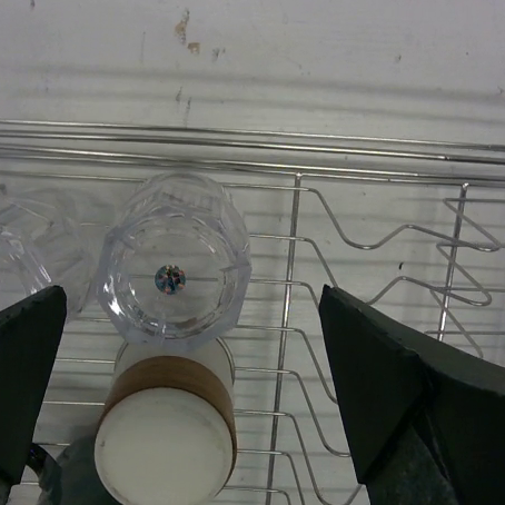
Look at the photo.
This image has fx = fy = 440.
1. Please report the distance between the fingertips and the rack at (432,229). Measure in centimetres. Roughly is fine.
23
